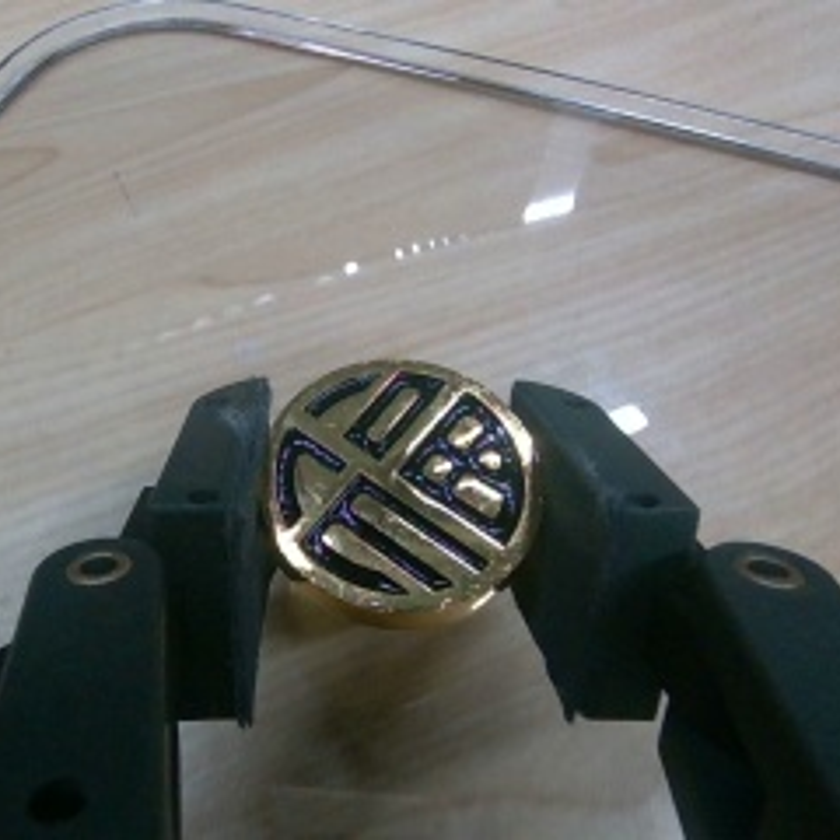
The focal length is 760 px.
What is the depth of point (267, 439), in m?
0.10
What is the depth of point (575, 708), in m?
0.08
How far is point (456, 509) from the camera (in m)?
0.09
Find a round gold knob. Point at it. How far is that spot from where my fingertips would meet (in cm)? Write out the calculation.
Where the fingertips would meet: pixel (383, 471), depth ≈ 11.4 cm
Round gold knob: pixel (404, 491), depth ≈ 9.1 cm
Forward = object depth - fingertip depth = 9.1 - 11.4 = -2.3 cm
Right of the fingertips ≈ 0.1 cm
Down from the fingertips ≈ 0.1 cm
Distance = sqrt(forward^2 + right^2 + down^2) = sqrt((-2.3)^2 + 0.1^2 + 0.1^2) = 2.3 cm
